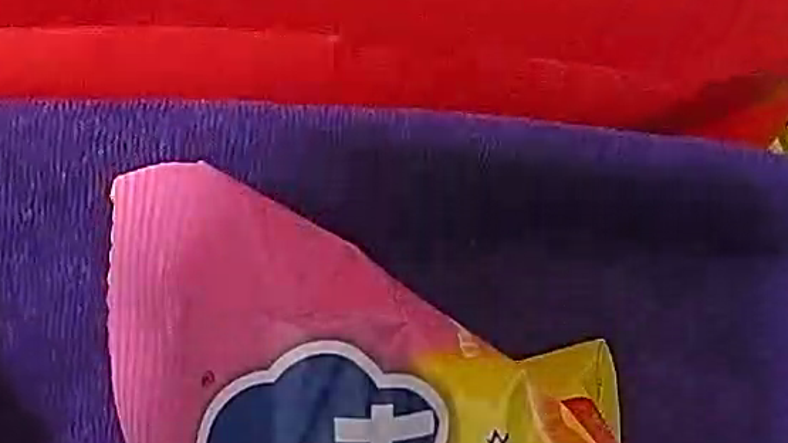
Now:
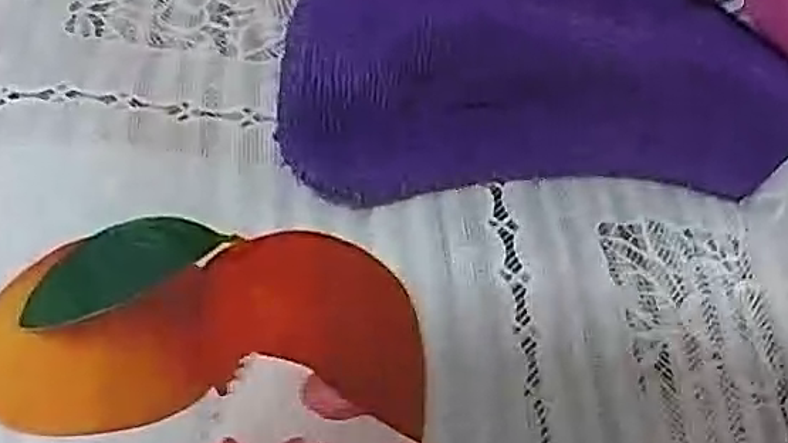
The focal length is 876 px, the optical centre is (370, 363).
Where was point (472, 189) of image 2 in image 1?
out of view
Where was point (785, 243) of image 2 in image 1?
out of view
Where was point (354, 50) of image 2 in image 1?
out of view
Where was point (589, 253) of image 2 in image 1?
out of view
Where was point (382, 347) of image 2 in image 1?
out of view
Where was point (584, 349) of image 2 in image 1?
out of view
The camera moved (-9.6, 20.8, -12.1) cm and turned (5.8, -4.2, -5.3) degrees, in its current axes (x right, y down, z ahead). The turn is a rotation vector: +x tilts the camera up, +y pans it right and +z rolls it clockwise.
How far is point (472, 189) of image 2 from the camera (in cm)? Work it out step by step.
Same point in image 1: out of view, so can't triangulate
Estimated depth ≈ 18.9 cm
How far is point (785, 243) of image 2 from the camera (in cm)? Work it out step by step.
Same point in image 1: out of view, so can't triangulate
Estimated depth ≈ 18.7 cm
